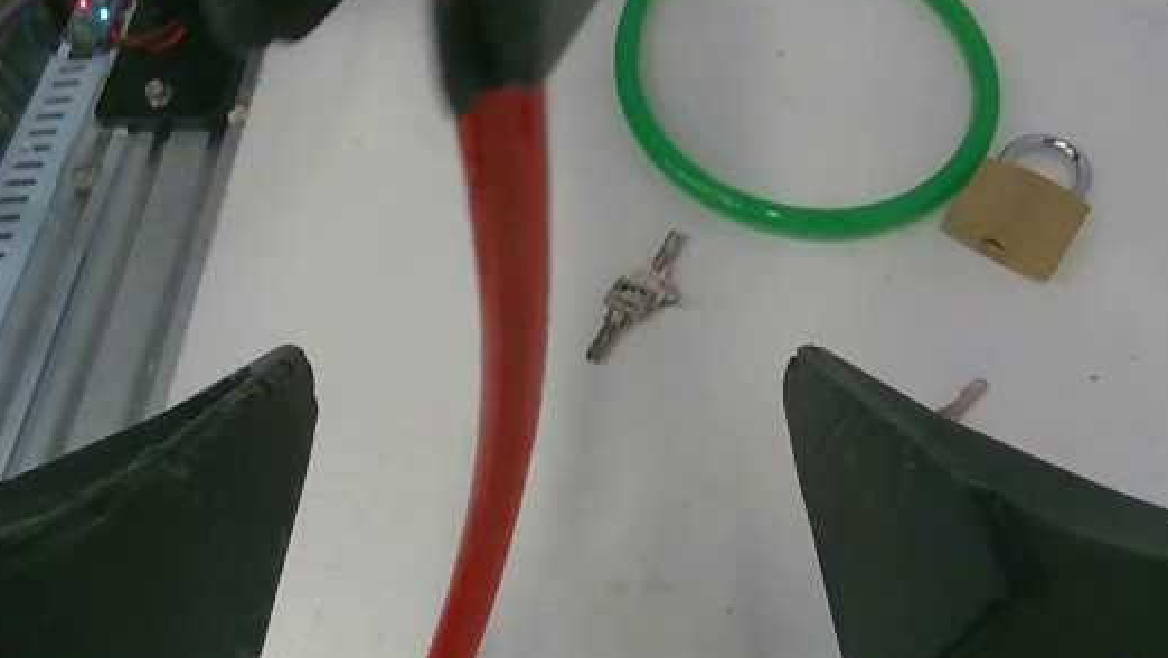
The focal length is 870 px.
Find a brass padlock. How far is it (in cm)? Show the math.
Location: (1016, 218)
Edge pixels: (979, 171), (1077, 229)
Span in pixels = √((1077 − 979)² + (229 − 171)²) = 114 px
True span ≈ 4.6 cm
Distance from the camera = focal length × true span / span in pixels = 870 × 4.6 / 114 = 35.1 cm
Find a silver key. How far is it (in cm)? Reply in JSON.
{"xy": [650, 289], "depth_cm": 37.0}
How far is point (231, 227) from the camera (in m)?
0.409
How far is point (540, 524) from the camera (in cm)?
32.7
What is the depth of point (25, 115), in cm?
46.4
